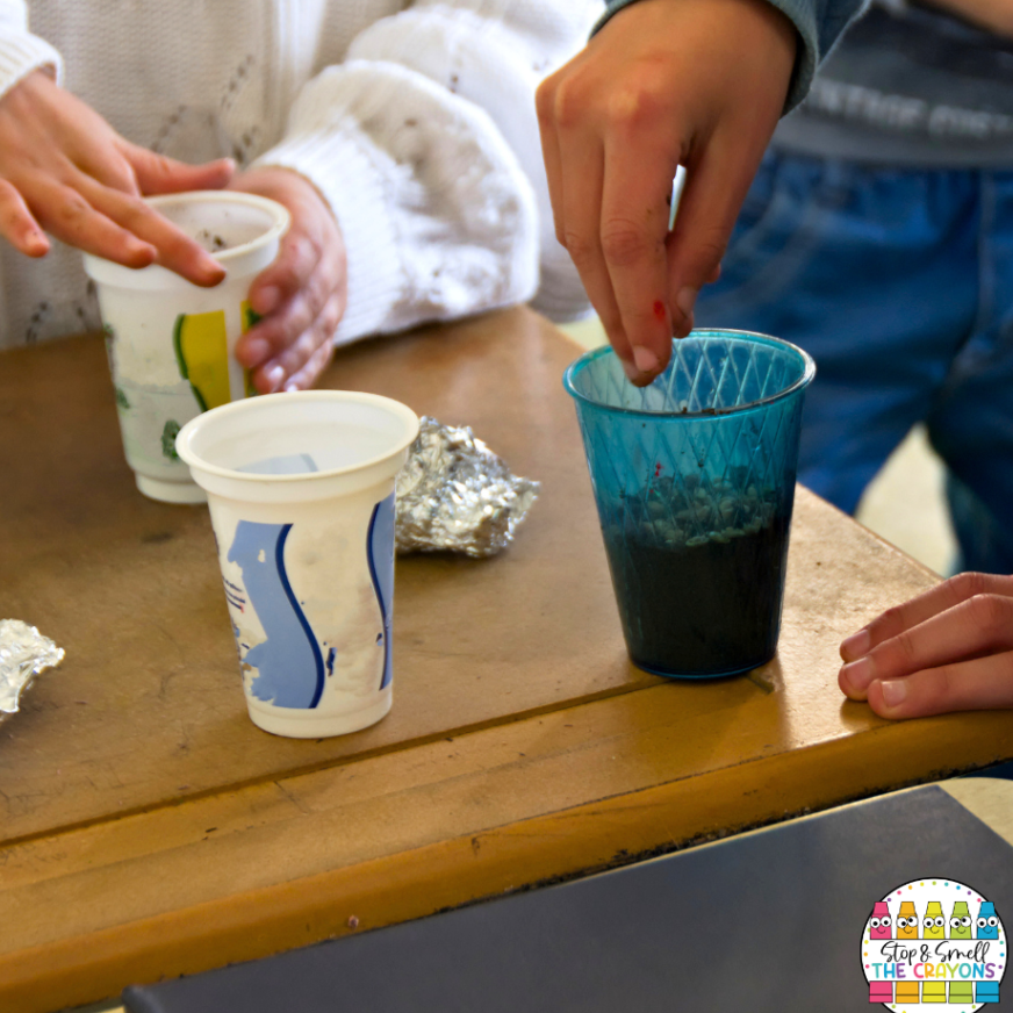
between the crumpled aluminum foil at pixel <458, 494> and the blue plastic cup at pixel <697, 495> which is further from camera -> the crumpled aluminum foil
Confirm or deny: the crumpled aluminum foil at pixel <458, 494> is wider than 0.079 metres. -> no
Tell me how long the white plastic cup at pixel <306, 548> is, end to end. -> about 0.102 metres
how long is the blue plastic cup at pixel <697, 495> -> about 0.106 metres
